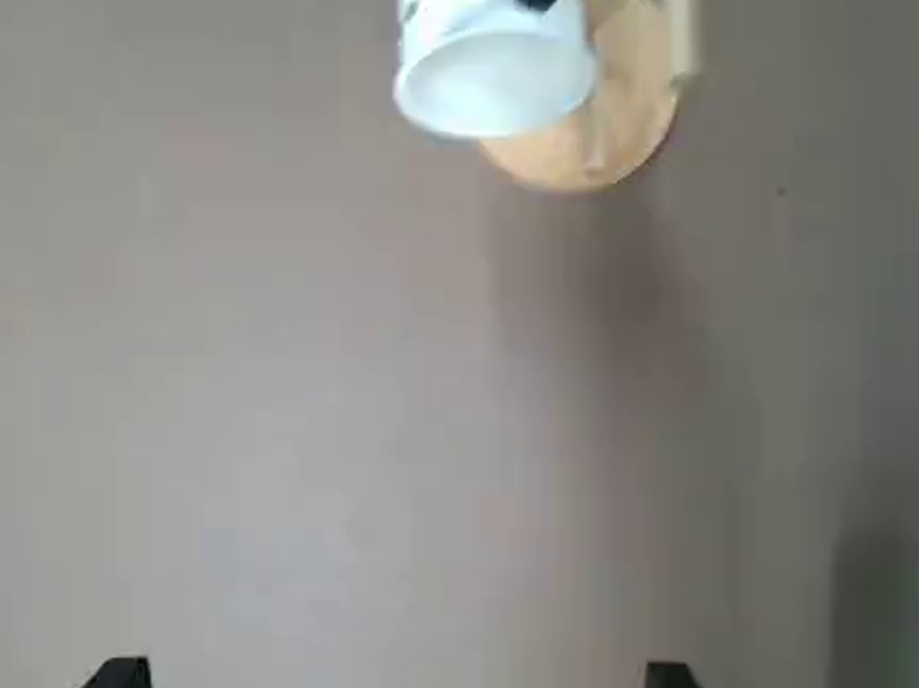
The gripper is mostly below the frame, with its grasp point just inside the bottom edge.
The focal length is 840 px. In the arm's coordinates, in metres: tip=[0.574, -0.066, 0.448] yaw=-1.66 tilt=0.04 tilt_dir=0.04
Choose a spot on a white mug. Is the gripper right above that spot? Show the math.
White mug: at (495, 67)
Going straight down, the gripper lands at: (450, 419)
Gap right in the picture ~ 0.026 m
Gap up in the picture ~ 0.186 m
Picture right, in the arm's axes = (cos(yaw), sin(yaw)) = (cos(-1.66), sin(-1.66)) = (-0.089, -0.996)
Picture up, in the arm's axes = (-sin(yaw), cos(yaw)) = (0.996, -0.089)
Move = gap right * picture right + gap up * picture up = 0.026 * (-0.089, -0.996) + 0.186 * (0.996, -0.089) = (0.183, -0.042) m
Target = tip + move = (0.574, -0.066) + (0.183, -0.042) = (0.757, -0.108) m
Length of the move = sqrt(0.183**2 + (-0.042)**2) = 0.188 m
Lined up (within 0.02 m)? 0.188 >= 0.02, so no
